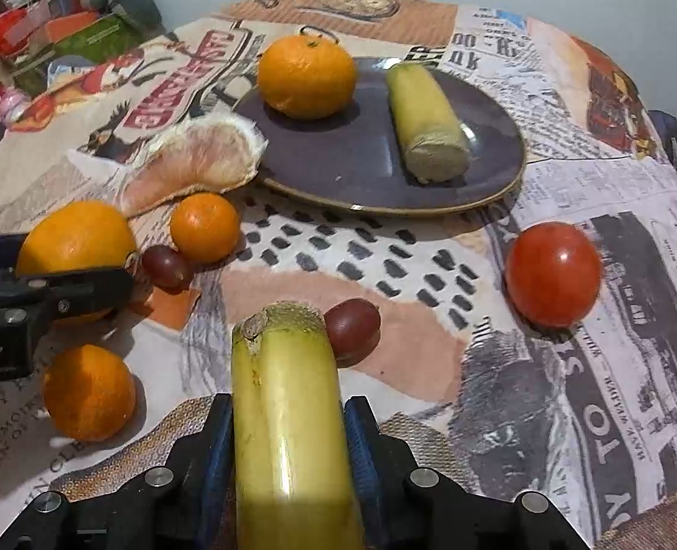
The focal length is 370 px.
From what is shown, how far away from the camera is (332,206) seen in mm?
174

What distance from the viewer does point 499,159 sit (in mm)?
207

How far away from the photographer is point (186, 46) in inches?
14.64

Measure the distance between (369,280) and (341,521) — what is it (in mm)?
107

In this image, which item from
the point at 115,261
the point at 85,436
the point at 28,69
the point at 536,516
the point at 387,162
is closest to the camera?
the point at 536,516

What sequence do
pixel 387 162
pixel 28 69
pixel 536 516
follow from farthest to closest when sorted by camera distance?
pixel 28 69 → pixel 387 162 → pixel 536 516

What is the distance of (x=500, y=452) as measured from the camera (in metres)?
0.126

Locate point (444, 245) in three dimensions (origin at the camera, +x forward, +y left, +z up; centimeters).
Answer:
(18.5, -5.4, 1.5)

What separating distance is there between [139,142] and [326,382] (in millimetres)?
247

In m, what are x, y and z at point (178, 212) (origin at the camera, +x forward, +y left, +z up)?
(0.165, 0.074, 0.031)

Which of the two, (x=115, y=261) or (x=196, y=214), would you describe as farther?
(x=196, y=214)

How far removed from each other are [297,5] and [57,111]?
36.2 centimetres

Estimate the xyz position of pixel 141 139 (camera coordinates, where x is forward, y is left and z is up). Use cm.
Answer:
(25.0, 14.8, 11.1)

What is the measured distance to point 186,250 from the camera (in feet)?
0.539

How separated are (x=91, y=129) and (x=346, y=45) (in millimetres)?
297

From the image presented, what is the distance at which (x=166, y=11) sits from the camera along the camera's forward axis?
1160mm

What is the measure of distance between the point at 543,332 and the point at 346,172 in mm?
136

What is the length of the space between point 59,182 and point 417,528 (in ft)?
0.993

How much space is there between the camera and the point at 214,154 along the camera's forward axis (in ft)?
0.590

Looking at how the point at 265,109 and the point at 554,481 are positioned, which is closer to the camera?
the point at 554,481

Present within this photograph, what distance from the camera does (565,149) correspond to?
24.1cm

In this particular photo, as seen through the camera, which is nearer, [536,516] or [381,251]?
[536,516]

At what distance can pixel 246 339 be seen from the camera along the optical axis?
0.114 metres
